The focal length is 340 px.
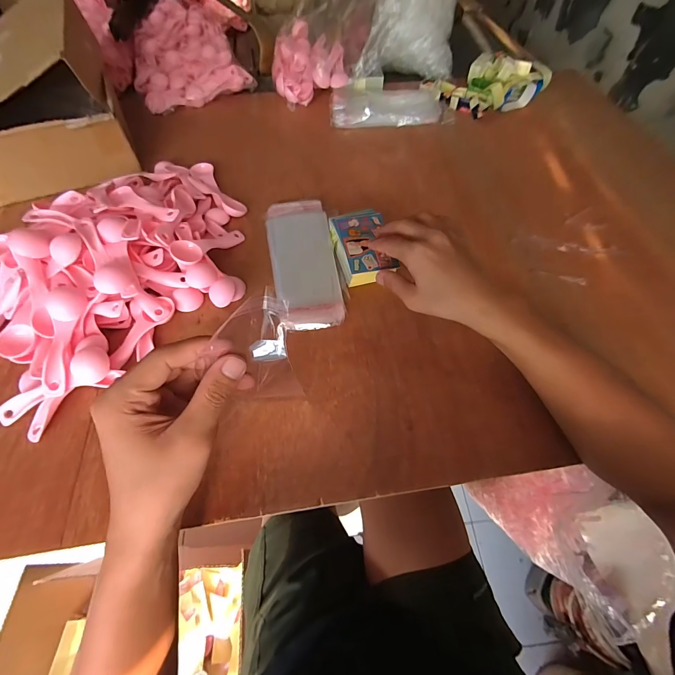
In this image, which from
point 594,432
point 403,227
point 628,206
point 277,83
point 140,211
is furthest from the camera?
point 277,83

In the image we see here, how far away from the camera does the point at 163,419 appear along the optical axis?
0.208 meters

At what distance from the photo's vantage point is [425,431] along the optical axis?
0.344 meters

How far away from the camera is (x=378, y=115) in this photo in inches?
25.54

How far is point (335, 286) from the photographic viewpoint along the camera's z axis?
1.416 ft

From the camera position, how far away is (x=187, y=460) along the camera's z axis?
8.03 inches

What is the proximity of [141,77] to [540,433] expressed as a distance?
0.964 metres

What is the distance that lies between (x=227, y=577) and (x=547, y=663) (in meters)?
0.974

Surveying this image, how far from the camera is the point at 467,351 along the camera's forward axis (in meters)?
0.389

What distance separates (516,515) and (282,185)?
67.4cm

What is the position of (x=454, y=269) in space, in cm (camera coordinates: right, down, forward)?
(11.3, -6.5, 32.7)

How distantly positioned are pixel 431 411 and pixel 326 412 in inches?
4.31

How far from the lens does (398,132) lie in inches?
25.48

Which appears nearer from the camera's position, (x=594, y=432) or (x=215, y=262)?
(x=594, y=432)

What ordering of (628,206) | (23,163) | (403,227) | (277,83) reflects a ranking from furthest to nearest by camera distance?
(277,83), (628,206), (23,163), (403,227)

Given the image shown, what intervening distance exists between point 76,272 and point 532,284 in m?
0.555

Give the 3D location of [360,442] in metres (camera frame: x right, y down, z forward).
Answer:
(0.023, 0.104, 0.335)

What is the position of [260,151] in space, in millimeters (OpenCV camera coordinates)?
(-141, -342, 626)

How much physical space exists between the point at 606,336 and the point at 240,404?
0.436 m

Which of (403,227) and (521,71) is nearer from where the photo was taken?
(403,227)

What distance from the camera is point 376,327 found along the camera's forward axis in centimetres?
41.0

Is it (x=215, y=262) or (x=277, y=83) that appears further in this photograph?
(x=277, y=83)

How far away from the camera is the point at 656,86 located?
1.101 metres
